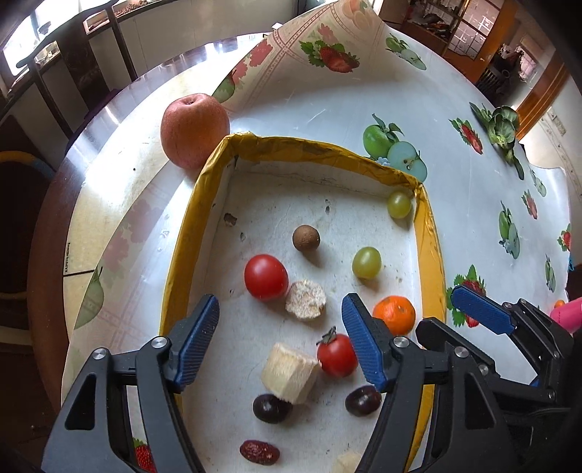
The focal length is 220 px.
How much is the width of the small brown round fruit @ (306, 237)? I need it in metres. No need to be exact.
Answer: 0.02
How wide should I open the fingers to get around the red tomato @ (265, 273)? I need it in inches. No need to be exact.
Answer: 1
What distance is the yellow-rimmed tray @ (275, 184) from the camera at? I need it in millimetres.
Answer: 195
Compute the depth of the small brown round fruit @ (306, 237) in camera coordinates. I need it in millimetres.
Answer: 166
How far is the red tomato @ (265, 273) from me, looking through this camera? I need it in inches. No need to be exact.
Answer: 6
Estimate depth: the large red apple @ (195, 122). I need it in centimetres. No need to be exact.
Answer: 16
